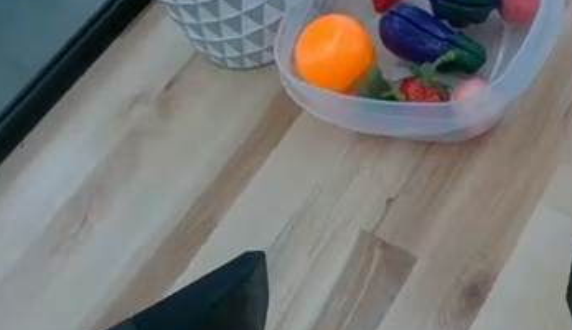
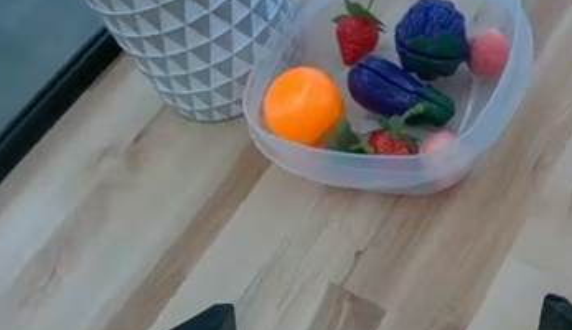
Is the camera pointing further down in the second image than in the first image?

no

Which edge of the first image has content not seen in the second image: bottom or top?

bottom

